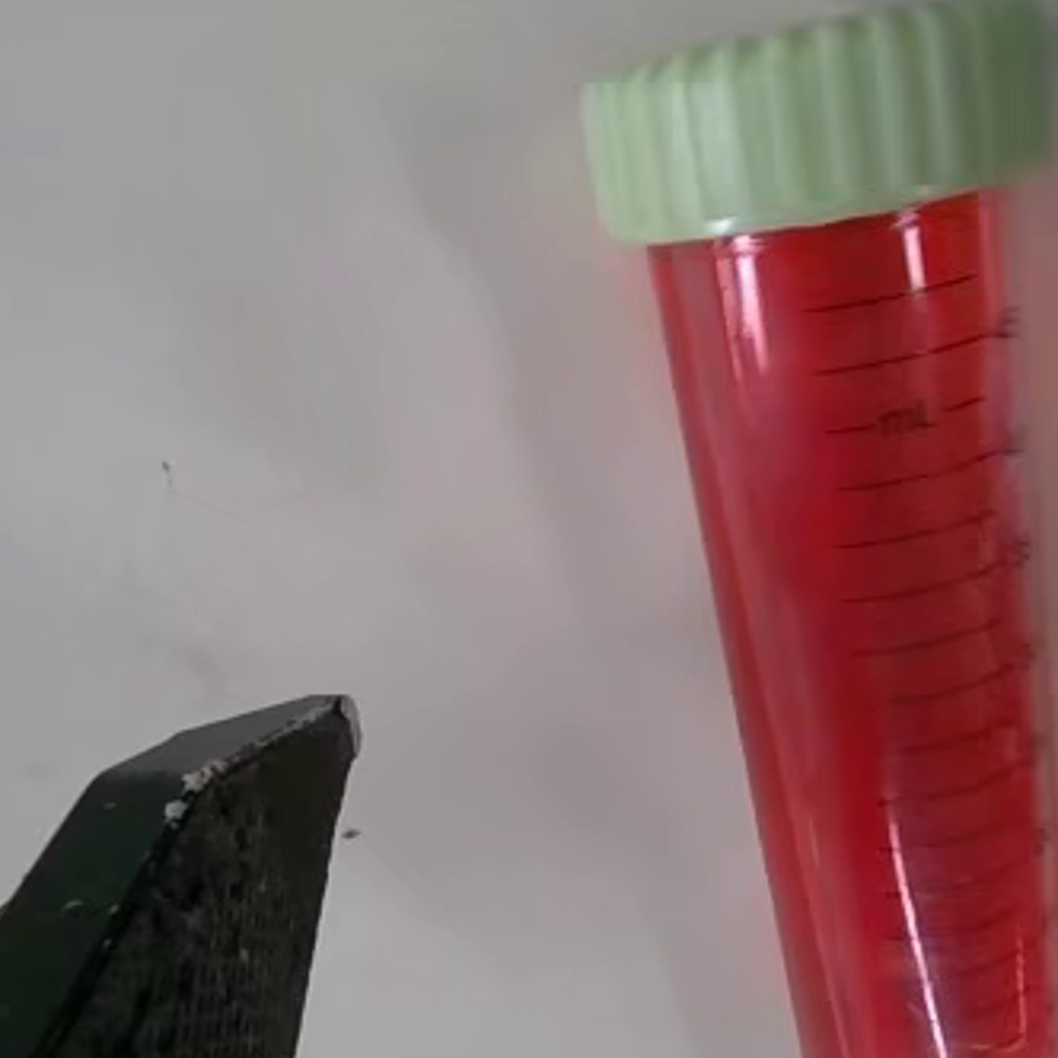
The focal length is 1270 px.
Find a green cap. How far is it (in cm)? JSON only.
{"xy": [909, 103], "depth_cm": 8.6}
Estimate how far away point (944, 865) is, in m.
0.111
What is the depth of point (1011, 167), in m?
0.093
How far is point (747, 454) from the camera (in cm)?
9.9
